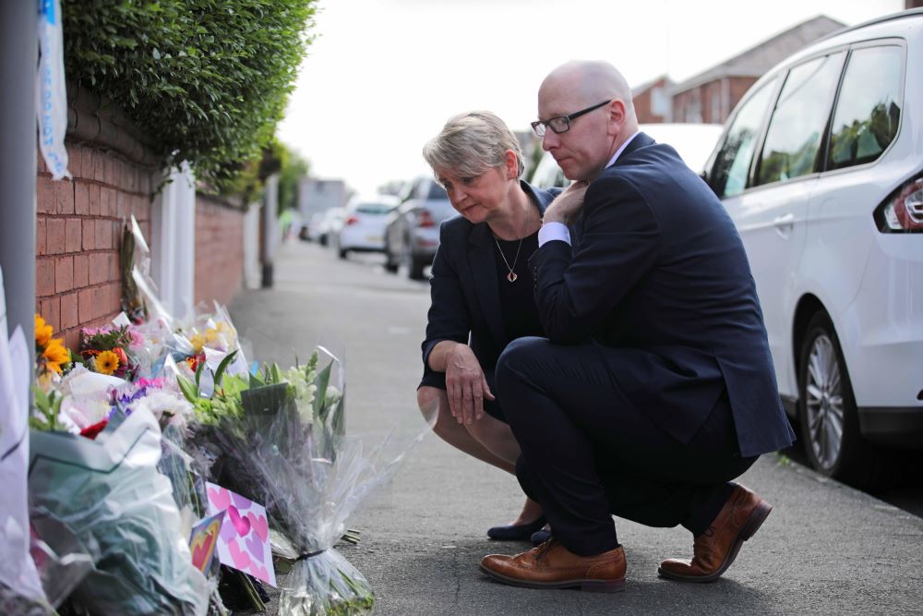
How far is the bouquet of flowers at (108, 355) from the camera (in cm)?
389.8
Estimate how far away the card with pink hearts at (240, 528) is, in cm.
300.2
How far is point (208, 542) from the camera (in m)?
2.69
